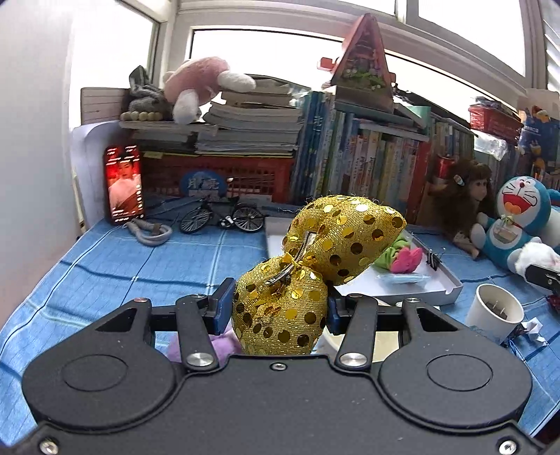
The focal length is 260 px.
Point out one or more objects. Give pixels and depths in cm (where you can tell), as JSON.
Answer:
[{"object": "toy bicycle", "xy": [223, 216], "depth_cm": 52.1}, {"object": "phone", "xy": [124, 186], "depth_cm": 46.9}, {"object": "tray", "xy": [434, 287]}, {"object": "red basket", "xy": [217, 178], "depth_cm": 55.9}, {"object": "purple pompom", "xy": [226, 346]}, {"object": "blue cloth", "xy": [121, 266], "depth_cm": 34.4}]

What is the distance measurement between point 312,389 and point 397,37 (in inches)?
35.99

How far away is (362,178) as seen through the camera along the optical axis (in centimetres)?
63.8

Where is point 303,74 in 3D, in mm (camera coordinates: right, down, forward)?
(75, -439, 696)

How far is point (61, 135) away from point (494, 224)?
0.922 meters

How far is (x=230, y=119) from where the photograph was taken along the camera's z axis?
0.500 meters

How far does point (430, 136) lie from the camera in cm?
61.6

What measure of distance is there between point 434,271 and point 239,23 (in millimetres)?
815

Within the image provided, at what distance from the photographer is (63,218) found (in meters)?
0.325

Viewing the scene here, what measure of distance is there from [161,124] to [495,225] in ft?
2.628

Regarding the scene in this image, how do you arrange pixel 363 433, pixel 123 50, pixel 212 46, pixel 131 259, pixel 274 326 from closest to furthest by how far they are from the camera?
pixel 363 433 < pixel 274 326 < pixel 131 259 < pixel 123 50 < pixel 212 46

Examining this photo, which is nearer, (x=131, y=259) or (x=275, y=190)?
(x=131, y=259)

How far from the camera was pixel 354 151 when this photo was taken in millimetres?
604

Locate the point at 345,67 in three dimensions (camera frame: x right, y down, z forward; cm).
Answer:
(17.4, -40.0, 57.9)

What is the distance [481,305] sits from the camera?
0.214m

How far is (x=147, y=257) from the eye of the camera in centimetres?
37.6

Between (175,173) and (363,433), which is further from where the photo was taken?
(175,173)

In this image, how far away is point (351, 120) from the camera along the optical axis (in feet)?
1.868
